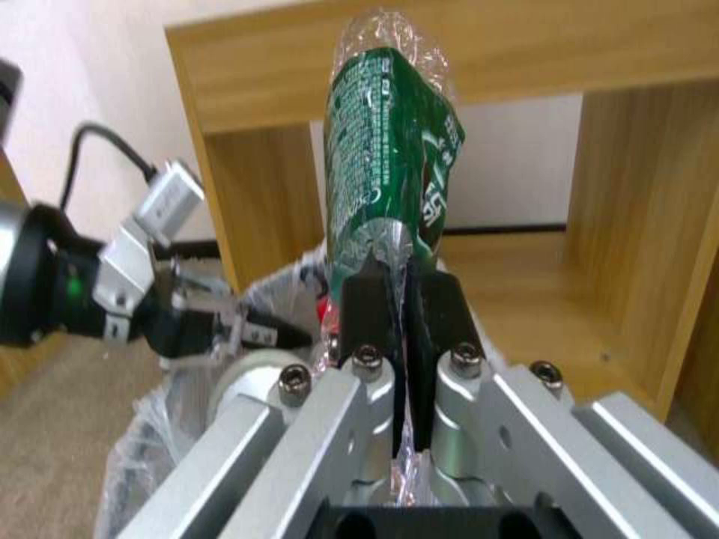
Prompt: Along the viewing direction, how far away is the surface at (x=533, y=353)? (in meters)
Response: 0.530

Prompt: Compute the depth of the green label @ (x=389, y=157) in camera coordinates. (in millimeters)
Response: 138

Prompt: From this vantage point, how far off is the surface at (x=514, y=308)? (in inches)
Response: 23.7

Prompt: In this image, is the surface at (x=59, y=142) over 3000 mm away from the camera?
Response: no

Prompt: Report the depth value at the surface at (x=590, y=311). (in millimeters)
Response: 578

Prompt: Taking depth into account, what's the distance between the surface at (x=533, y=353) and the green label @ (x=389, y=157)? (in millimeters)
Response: 477

